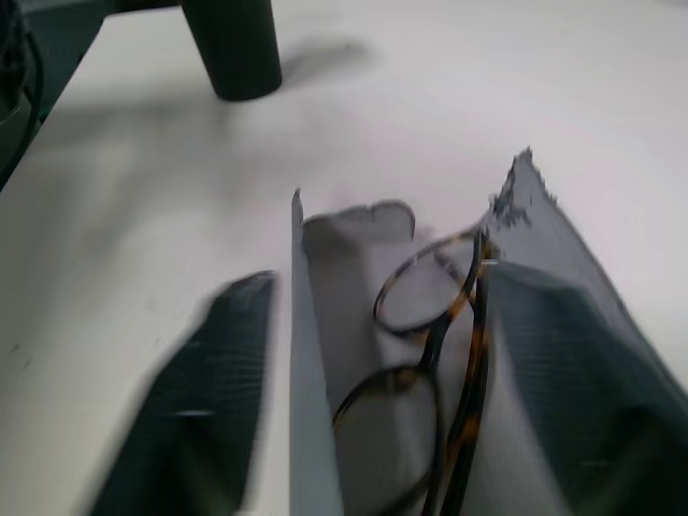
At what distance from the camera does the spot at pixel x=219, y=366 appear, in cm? 6.8
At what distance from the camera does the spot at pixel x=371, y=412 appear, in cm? 15.0
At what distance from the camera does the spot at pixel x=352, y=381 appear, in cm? 15.9
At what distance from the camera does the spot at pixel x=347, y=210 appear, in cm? 22.5
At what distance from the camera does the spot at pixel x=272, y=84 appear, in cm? 34.2
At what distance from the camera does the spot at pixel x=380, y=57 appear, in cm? 36.9
